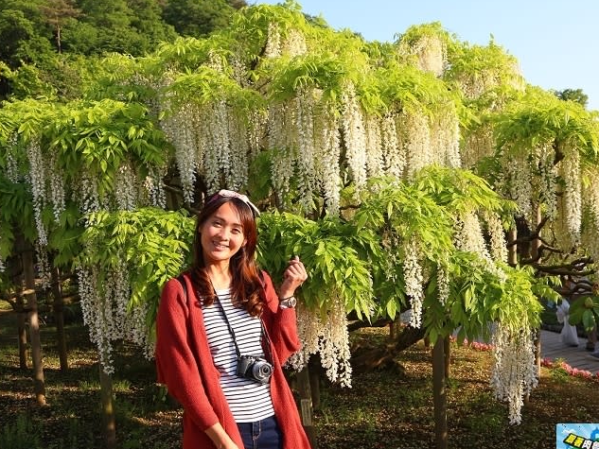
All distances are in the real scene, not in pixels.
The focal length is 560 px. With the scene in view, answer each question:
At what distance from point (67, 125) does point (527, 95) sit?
5.09 metres

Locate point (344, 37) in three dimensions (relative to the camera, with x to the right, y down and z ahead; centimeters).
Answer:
(51, -210, 631)

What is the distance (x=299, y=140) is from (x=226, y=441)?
3.27m

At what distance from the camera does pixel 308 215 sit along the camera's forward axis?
576 centimetres

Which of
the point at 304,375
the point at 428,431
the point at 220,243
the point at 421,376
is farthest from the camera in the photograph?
the point at 421,376

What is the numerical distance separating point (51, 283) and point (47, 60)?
25.4 metres

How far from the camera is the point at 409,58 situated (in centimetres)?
777

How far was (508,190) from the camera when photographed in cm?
615

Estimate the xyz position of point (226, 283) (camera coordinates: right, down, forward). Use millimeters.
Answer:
(-304, 245, 2361)

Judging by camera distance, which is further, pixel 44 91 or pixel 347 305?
pixel 44 91

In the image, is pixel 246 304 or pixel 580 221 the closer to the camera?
pixel 246 304

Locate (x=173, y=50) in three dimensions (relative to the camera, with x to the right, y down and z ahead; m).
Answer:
(-1.29, -1.78, 5.77)

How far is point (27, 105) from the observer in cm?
576

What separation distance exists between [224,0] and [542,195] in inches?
1491

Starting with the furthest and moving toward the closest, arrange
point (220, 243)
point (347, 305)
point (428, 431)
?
point (428, 431)
point (347, 305)
point (220, 243)

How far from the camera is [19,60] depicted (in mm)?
30130

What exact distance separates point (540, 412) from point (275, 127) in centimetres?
529

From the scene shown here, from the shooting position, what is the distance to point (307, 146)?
16.2ft

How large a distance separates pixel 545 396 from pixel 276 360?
273 inches

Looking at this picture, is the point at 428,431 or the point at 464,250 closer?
the point at 464,250

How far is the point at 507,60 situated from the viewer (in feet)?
25.7

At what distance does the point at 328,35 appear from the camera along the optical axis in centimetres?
608

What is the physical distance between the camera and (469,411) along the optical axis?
24.4 ft
